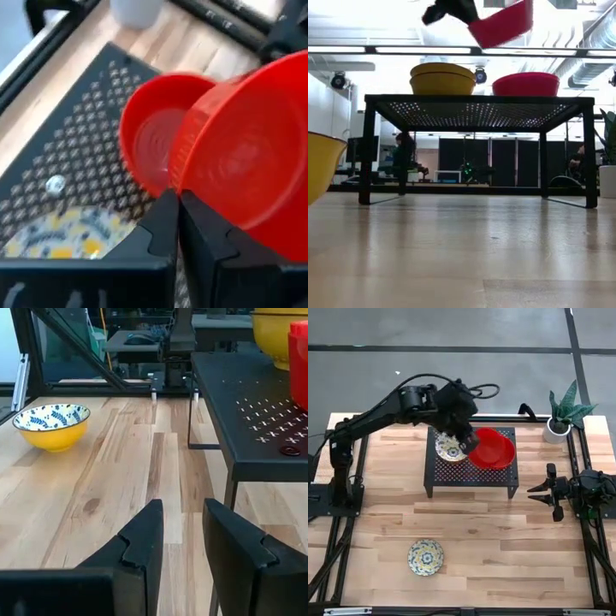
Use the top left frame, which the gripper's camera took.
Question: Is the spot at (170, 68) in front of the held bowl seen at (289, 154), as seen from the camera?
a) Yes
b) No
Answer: b

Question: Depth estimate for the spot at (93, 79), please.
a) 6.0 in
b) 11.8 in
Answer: b

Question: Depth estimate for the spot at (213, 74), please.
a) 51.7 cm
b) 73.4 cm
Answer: a

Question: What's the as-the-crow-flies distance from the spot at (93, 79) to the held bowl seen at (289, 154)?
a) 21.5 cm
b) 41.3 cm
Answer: a

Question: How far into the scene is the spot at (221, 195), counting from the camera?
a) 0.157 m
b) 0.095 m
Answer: a

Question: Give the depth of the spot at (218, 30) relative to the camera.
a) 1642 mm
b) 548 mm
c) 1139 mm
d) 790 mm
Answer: b

